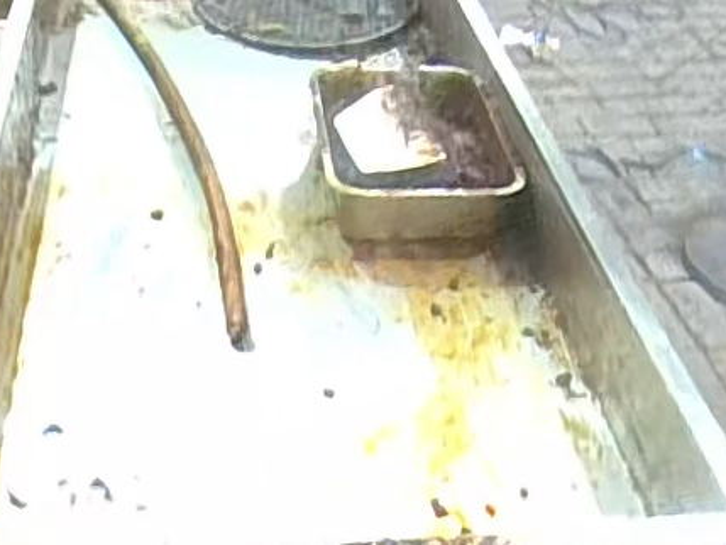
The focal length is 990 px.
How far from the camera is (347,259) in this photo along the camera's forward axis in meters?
1.43

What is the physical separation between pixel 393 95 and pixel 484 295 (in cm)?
38.4

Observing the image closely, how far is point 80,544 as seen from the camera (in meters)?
1.00

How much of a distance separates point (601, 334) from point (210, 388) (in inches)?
19.22

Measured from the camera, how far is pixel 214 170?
5.020ft

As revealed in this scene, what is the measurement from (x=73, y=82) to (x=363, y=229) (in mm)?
627

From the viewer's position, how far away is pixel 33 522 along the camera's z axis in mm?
1013

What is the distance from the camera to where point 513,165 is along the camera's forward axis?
1516mm

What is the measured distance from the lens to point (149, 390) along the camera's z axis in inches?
46.66

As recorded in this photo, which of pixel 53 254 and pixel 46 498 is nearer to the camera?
pixel 46 498

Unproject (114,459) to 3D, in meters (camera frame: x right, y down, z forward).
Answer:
(-0.273, 0.205, 1.089)

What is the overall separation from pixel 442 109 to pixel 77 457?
919 mm

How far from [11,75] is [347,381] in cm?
69.1

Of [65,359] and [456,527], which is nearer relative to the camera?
[456,527]

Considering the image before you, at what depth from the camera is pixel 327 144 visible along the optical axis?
1508mm

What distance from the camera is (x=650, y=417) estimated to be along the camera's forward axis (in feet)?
3.59

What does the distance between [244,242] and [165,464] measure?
0.42 meters

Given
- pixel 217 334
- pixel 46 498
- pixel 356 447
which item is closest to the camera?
pixel 46 498

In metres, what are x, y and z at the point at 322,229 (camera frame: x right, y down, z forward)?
(-0.061, -0.065, 1.496)

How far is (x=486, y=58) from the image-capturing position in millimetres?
1652

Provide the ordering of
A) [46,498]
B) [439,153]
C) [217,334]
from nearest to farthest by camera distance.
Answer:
[46,498], [217,334], [439,153]

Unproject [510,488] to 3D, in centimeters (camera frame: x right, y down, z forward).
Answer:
(16.8, 24.6, 112.8)

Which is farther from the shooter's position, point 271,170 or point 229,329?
point 271,170
